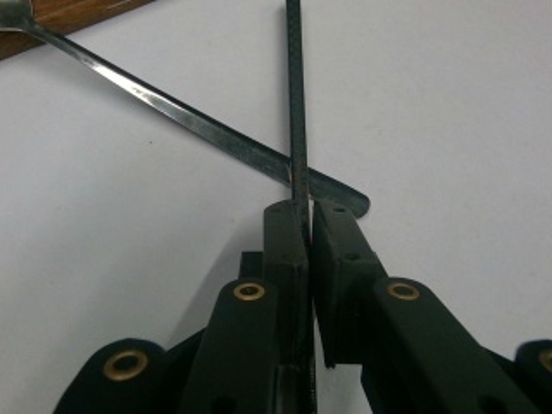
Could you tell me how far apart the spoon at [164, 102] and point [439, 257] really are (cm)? Approximately 10.6 centimetres.
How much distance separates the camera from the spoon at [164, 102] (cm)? Close to 13.1 centimetres.
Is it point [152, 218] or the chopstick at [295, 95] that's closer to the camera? I'd say point [152, 218].
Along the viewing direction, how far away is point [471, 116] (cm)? I'd say 14.6 centimetres.
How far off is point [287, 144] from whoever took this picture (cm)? Estimated at 13.1 centimetres.
